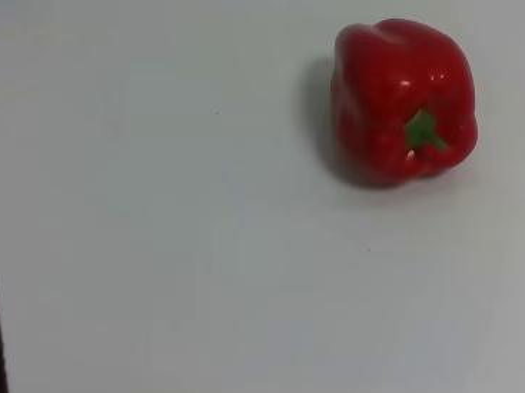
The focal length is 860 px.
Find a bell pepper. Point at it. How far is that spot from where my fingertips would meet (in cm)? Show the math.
Where the fingertips would meet: at (343, 340), depth ≈ 12.0 cm
Bell pepper: at (404, 92), depth ≈ 41.8 cm
Ahead = object depth - fingertip depth = 41.8 - 12.0 = 29.8 cm
Right of the fingertips ≈ 4.1 cm
Down from the fingertips ≈ -4.4 cm
Distance = √(ahead² + right² + down²) = √(29.8² + 4.1² + (-4.4)²) = 30.4 cm
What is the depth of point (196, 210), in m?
0.444
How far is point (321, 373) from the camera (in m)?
0.389
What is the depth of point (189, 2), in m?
0.544
